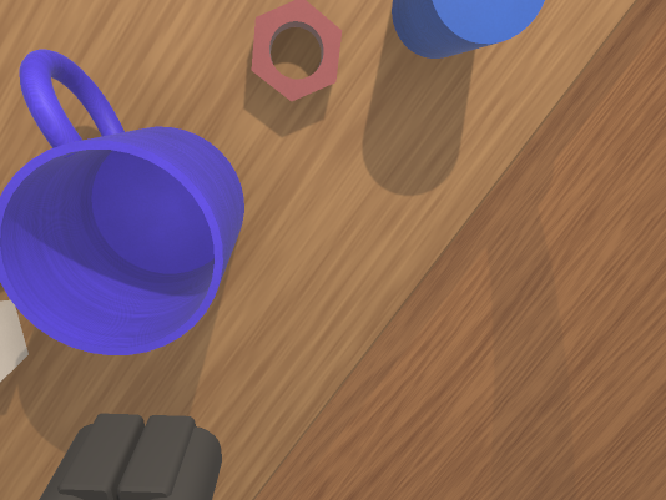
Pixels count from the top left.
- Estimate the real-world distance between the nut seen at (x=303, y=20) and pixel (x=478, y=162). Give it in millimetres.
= 114
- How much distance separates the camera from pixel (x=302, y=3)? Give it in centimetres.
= 24.6
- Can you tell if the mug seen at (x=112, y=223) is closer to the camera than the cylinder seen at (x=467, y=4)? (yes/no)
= No
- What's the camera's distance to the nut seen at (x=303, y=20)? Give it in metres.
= 0.248
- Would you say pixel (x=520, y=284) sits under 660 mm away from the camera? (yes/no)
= No
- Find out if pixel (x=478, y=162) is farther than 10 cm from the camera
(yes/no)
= Yes
